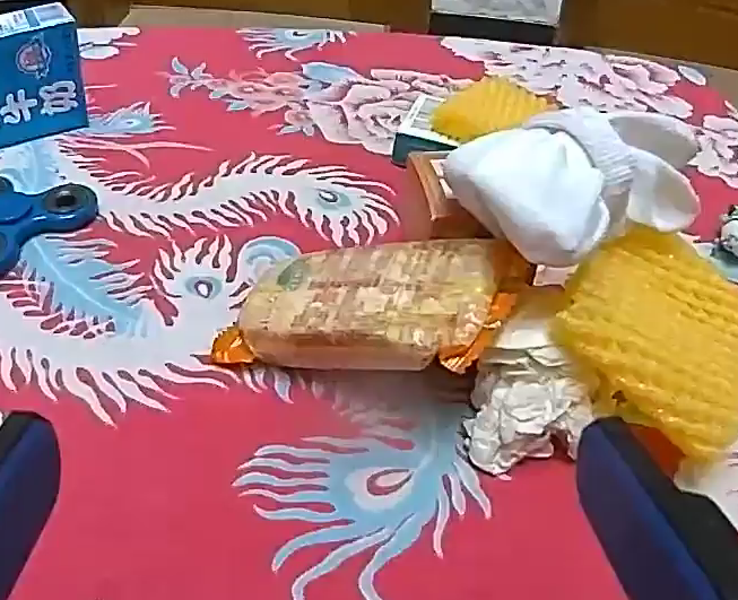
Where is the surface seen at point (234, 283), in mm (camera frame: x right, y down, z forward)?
(-53, -6, 273)

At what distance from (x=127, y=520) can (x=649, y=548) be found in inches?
6.17

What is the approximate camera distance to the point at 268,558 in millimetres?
190

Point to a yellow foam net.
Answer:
[663, 346]

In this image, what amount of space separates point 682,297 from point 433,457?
10.5cm

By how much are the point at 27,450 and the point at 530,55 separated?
18.14 inches

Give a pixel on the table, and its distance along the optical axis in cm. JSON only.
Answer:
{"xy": [149, 566], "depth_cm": 18.3}

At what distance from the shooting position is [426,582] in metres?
0.189

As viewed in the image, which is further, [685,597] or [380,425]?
[380,425]

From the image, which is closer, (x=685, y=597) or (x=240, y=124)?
(x=685, y=597)

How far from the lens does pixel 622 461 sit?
9.8 centimetres

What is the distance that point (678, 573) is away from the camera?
3.02 inches

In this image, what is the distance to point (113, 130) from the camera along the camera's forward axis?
35.3 centimetres

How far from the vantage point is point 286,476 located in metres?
0.212

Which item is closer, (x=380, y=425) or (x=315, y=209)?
(x=380, y=425)

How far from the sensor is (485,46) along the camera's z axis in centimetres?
47.9

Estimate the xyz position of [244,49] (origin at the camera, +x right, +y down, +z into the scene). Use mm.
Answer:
(-83, -169, 444)

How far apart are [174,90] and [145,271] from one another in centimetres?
16.7

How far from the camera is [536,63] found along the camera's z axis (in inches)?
18.35
